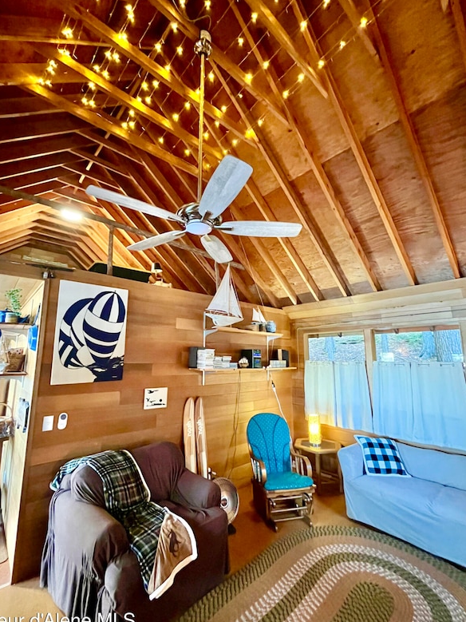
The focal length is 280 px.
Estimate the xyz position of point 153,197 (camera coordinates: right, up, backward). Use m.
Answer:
(-1.21, 1.72, -4.26)

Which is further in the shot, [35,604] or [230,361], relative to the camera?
[230,361]

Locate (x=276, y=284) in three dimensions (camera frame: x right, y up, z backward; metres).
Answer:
(0.73, 0.45, -4.84)

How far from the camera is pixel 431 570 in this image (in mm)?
2583

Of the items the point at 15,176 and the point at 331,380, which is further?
the point at 331,380

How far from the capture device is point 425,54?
2285 millimetres

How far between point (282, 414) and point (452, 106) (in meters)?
4.40

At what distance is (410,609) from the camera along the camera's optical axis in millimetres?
2163

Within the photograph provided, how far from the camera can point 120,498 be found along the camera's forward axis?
2.35m

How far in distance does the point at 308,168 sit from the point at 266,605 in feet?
13.0

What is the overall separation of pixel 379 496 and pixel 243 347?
2.43 meters

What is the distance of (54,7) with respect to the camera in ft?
6.44

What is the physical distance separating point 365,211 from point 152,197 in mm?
2959

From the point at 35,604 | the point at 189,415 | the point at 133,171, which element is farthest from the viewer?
the point at 133,171

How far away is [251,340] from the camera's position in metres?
4.62

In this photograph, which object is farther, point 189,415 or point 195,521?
point 189,415

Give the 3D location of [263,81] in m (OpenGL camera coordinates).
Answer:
(0.30, 2.29, -2.83)

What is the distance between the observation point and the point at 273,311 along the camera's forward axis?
5048mm

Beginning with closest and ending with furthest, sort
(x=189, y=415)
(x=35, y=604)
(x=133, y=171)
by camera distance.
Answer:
1. (x=35, y=604)
2. (x=189, y=415)
3. (x=133, y=171)

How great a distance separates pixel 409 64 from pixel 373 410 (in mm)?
3888

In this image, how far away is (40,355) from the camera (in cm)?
246

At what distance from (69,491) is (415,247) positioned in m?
4.26

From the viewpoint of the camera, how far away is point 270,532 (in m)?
3.08
